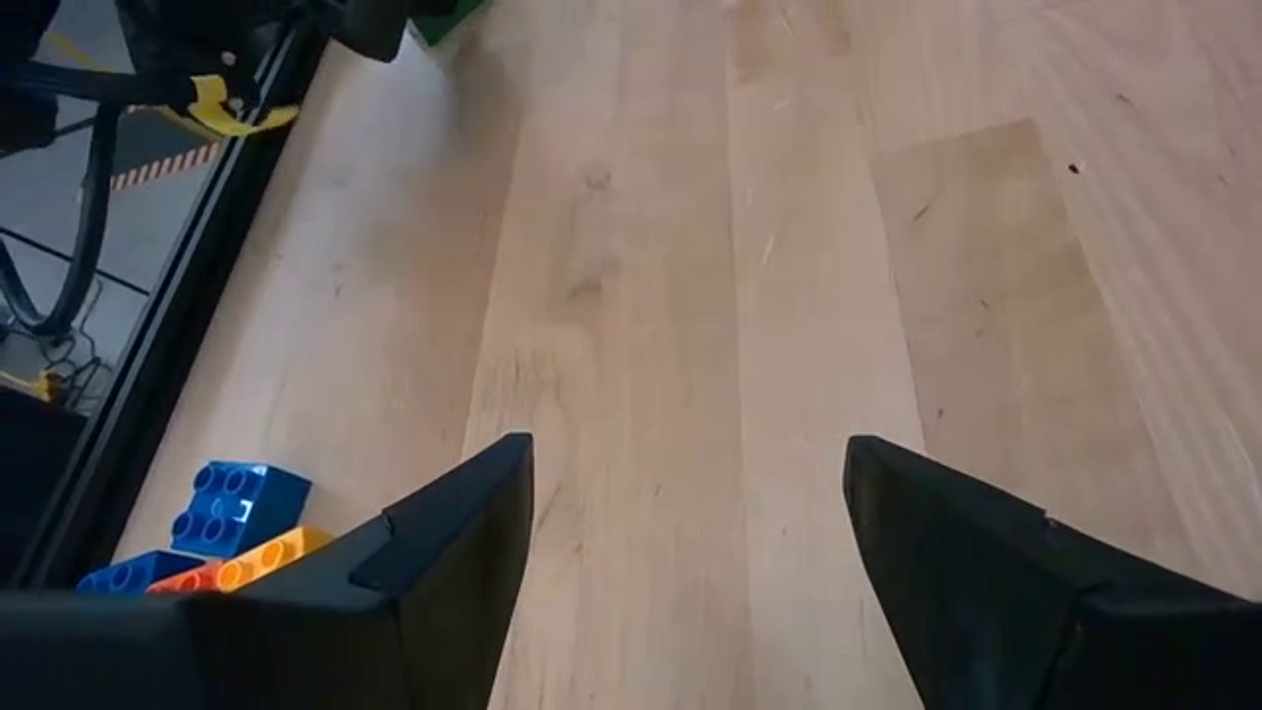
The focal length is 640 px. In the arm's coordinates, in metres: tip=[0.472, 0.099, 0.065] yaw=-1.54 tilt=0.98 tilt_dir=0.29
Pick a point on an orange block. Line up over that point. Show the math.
Orange block: pixel (204, 572)
Where the gripper would land: (769, 569)
Offset right in the image ≈ -0.173 m
Offset up in the image ≈ 0.009 m
Image right, in the arm's axes = (cos(yaw), sin(yaw)) = (cos(-1.54), sin(-1.54)) = (0.031, -1.000)
Image up, in the arm's axes = (-sin(yaw), cos(yaw)) = (1.000, 0.031)
Move = offset right × image right + offset up × image up = -0.173 × (0.031, -1.000) + 0.009 × (1.000, 0.031) = (0.004, 0.173) m
New position = tip + move = (0.472, 0.099) + (0.004, 0.173) = (0.476, 0.272) m
Length of the move = √(0.004² + 0.173²) = 0.173 m
Lined up before moving (within 0.02 m)? 0.173 ≥ 0.02, so no
